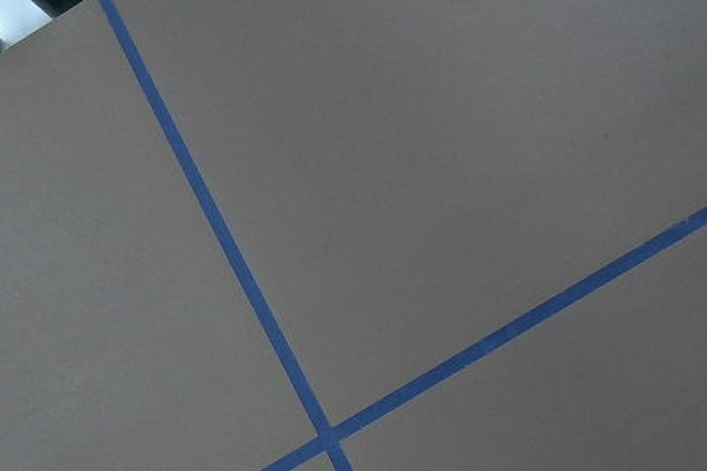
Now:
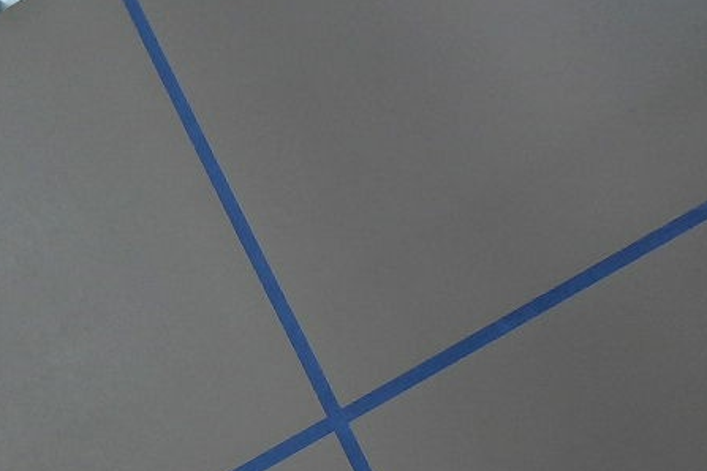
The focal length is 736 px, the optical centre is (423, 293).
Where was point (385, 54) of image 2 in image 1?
[369, 85]
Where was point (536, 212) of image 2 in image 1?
[517, 234]
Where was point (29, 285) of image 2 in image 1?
[30, 314]
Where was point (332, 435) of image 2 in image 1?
[324, 454]
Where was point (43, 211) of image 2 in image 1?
[43, 242]
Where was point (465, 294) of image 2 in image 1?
[450, 315]
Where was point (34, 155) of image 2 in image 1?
[34, 188]
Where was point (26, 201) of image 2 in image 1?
[26, 233]
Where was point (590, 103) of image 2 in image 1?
[567, 129]
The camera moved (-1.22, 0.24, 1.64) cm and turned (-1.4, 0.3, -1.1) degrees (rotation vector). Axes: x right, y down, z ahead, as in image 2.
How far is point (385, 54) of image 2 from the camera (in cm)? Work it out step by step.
Same point in image 1: (369, 85)
Lens distortion: small
With the camera's turn undone = (369, 85) rotated by (1.4, -0.3, 1.1) degrees = (369, 64)
Shift in x = 369 - 385 = -16 px
Pixels from centre = 369 - 423 = -54 px
Depth = (focal length * move right - pixels from centre * move ahead) / shift = (736 * (-1.22) - (-54) * 1.64) / (-16) = (-897.92 - (-88.56)) / (-16) = -809.36 / (-16) = 50.6 cm
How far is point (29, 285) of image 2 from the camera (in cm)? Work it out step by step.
Same point in image 1: (30, 314)
Lens distortion: small
With the camera's turn undone = (30, 314) rotated by (1.4, -0.3, 1.1) degrees = (25, 288)
Shift in x = 25 - 29 = -4 px, too small to triangulate
Depth by eye ≈ 51.1 cm
